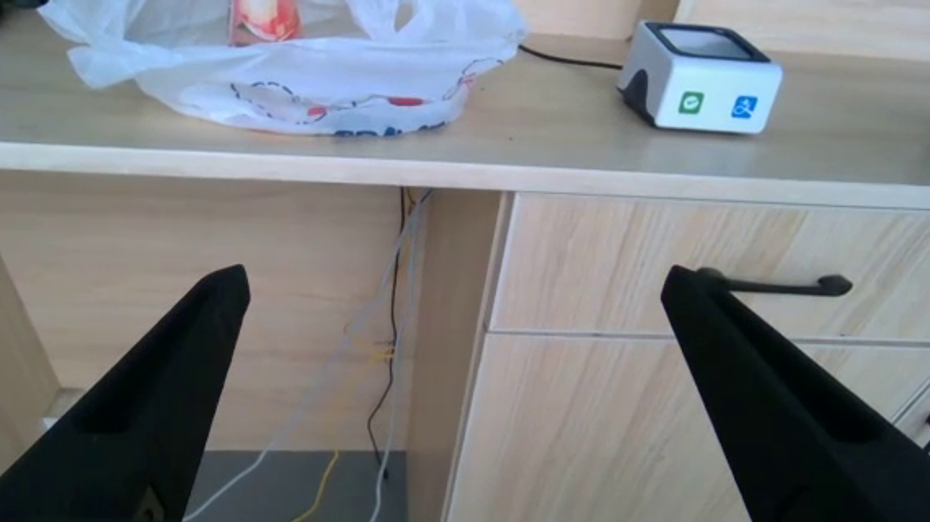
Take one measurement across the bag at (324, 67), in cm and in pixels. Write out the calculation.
True span ≈ 28.9 cm
Edge pixels: (74, 67), (493, 67)
Span in pixels = 493 - 74 = 419 px
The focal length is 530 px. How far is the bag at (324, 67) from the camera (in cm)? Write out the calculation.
Depth = focal length · true span / span in pixels = 530 · 28.9 / 419 = 36.6 cm
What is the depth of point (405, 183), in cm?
36.3
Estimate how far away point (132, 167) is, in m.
0.35
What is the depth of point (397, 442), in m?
1.25
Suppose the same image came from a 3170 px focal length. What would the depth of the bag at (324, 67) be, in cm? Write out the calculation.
Depth = focal length · true span / span in pixels = 3170 · 28.9 / 419 = 218.6 cm
